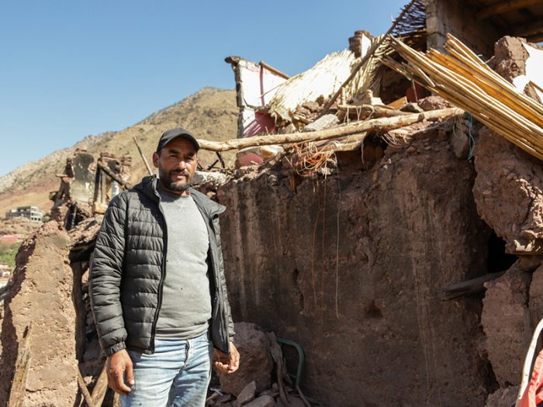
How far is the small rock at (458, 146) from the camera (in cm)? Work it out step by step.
Opposite edges: (459, 130), (459, 159)
Physical size ≈ 22.8 cm
Size in pixels = 159 − 130 = 29 px
Focal length ≈ 500 px
Distance from the camera = focal length × physical size / size in pixels = 500 × 22.8 / 29 = 393.1 cm
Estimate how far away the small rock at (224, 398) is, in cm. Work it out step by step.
Opposite edges: (216, 399), (231, 398)
Physical size ≈ 16.7 cm
Size in pixels = √((231 − 216)² + (399 − 398)²) = 15 px
Distance from the camera = focal length × physical size / size in pixels = 500 × 16.7 / 15 = 556.7 cm
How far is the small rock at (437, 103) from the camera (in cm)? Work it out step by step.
Opposite edges: (418, 105), (449, 101)
Physical size ≈ 32.0 cm
Size in pixels = √((449 − 418)² + (105 − 101)²) = 31 px
Distance from the camera = focal length × physical size / size in pixels = 500 × 32.0 / 31 = 516.1 cm
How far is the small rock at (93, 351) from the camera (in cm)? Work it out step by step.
Opposite edges: (93, 339), (93, 361)
Physical size ≈ 30.3 cm
Size in pixels = 361 − 339 = 22 px
Distance from the camera = focal length × physical size / size in pixels = 500 × 30.3 / 22 = 688.6 cm
